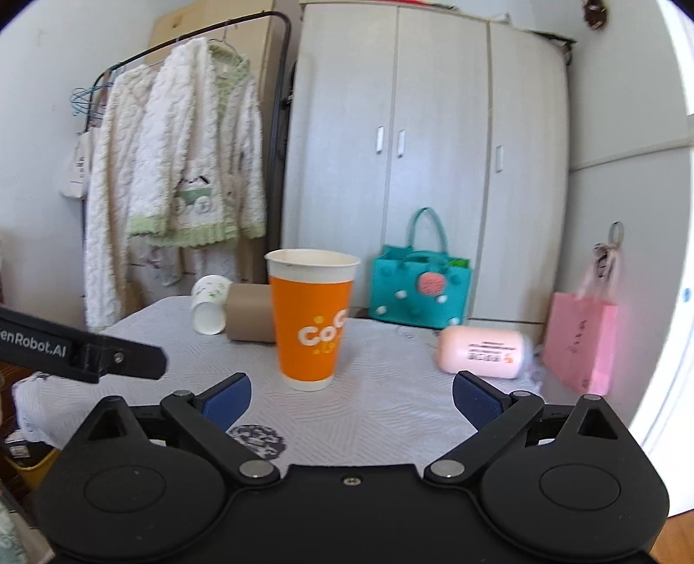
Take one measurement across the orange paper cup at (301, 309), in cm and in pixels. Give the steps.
Real span ≈ 14.0 cm
Edges: (285, 379), (315, 249)
Apparent span = sqrt((315 - 285)^2 + (379 - 249)^2) = 133 px
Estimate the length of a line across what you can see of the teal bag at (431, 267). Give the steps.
Real span ≈ 27.8 cm
Edges: (374, 260), (470, 273)
Apparent span = sqrt((470 - 374)^2 + (273 - 260)^2) = 97 px
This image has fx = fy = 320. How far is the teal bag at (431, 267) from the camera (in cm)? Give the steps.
Depth = focal length * real span / apparent span = 320 * 27.8 / 97 = 91.7 cm
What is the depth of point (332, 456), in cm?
23.2
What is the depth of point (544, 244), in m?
1.033
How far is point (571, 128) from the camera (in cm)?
90.1
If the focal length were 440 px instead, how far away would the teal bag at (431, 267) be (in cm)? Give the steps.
Depth = focal length * real span / apparent span = 440 * 27.8 / 97 = 126.1 cm
